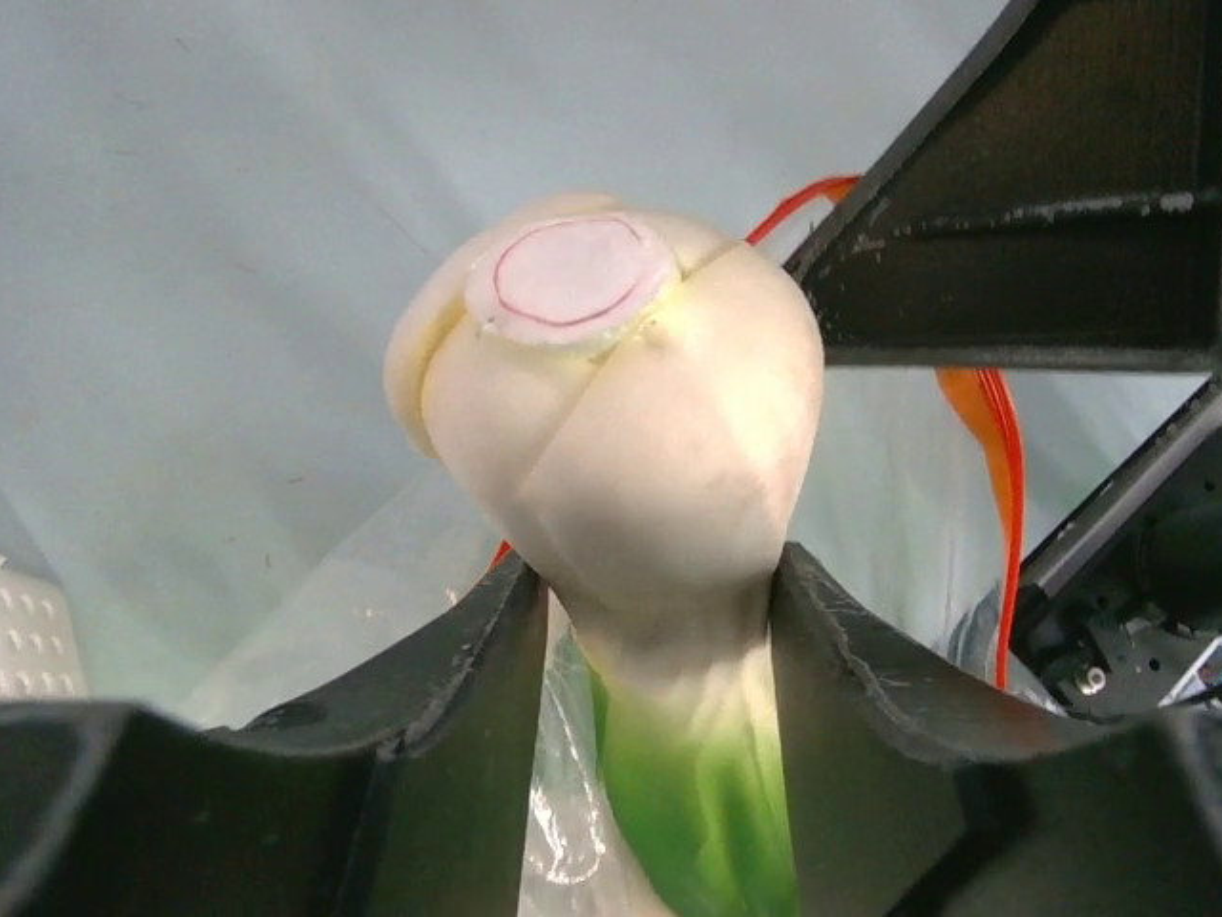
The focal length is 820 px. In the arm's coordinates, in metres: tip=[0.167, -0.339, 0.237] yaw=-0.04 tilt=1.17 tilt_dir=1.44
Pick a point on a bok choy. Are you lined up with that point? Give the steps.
Bok choy: at (632, 421)
Going straight down, the gripper lands at: (665, 564)
Offset right in the image ≈ -0.014 m
Offset up in the image ≈ 0.009 m
Image right, in the arm's axes = (cos(yaw), sin(yaw)) = (cos(-0.04), sin(-0.04)) = (0.999, -0.040)
Image up, in the arm's axes = (-sin(yaw), cos(yaw)) = (0.040, 0.999)
Move = offset right × image right + offset up × image up = -0.014 × (0.999, -0.040) + 0.009 × (0.040, 0.999) = (-0.014, 0.010) m
Target = tip + move = (0.167, -0.339) + (-0.014, 0.010) = (0.153, -0.329) m
Distance to move = √((-0.014)² + 0.010²) = 0.017 m
Lined up (within 0.02 m)? 0.017 < 0.02, so yes
